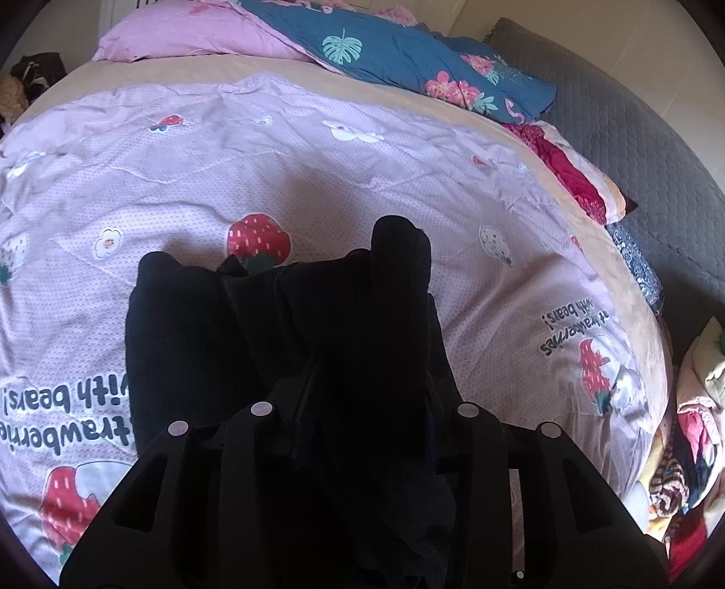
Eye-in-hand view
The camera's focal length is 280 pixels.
The blue floral duvet near <410, 59> vs point <435, 137>: is the first one nearer the camera? (Y/N) Answer: N
What's the distance from my viewpoint to point <391, 477>? Tell me briefly. Answer: 10.0 centimetres from the camera.
How far is point <596, 260> from where the picture was taken? Tell me briefly. Answer: Maybe 50.8 centimetres.
